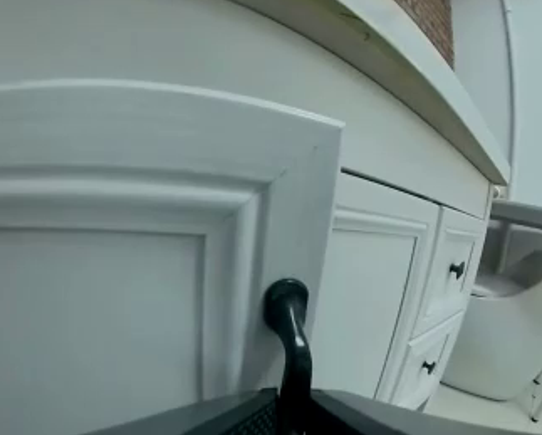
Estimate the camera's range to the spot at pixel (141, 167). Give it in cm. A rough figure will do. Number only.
13
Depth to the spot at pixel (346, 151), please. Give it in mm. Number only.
207
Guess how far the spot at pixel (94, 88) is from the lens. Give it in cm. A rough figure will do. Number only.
11
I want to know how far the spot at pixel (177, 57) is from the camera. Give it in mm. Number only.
130
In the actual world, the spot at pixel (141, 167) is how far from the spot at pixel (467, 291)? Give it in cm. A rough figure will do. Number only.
68
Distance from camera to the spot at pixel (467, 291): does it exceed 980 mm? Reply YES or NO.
NO
